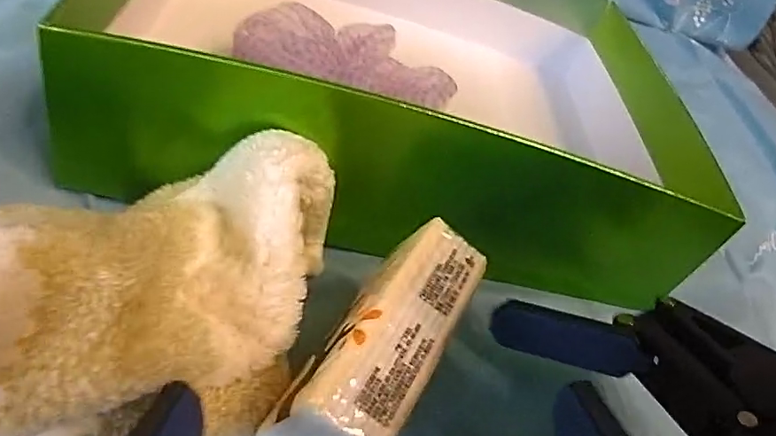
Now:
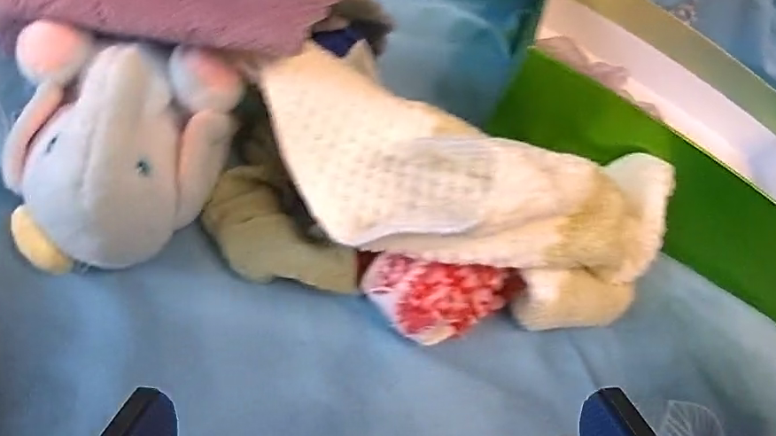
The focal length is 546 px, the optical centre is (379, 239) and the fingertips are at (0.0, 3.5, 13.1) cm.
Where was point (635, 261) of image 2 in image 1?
[260, 335]
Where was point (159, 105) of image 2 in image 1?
out of view
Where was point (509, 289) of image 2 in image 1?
out of view
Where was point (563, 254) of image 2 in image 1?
[13, 421]
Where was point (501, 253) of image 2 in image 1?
out of view
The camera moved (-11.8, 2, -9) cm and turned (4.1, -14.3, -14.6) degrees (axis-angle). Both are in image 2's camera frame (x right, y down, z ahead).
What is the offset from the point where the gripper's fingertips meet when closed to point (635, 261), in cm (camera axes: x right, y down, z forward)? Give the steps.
In image 1: (260, 335)
Lens distortion: too large to triangulate
Depth by eye ≈ 22.5 cm
Right of the camera ≈ 11.4 cm
Down from the camera ≈ 1.0 cm
From the fingertips = (right, down, depth) - fingertips = (11.4, 1.0, 22.5) - (0.0, 3.5, 13.1) = (11.4, -2.5, 9.4) cm
Between the fingers? no
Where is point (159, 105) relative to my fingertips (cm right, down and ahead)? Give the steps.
In image 1: out of view, so can't triangulate
Depth by eye ≈ 18.0 cm
Right of the camera ≈ -7.9 cm
Down from the camera ≈ -4.8 cm
From the fingertips = (right, down, depth) - fingertips = (-7.9, -4.8, 18.0) - (0.0, 3.5, 13.1) = (-7.9, -8.3, 4.9) cm
Between the fingers? no
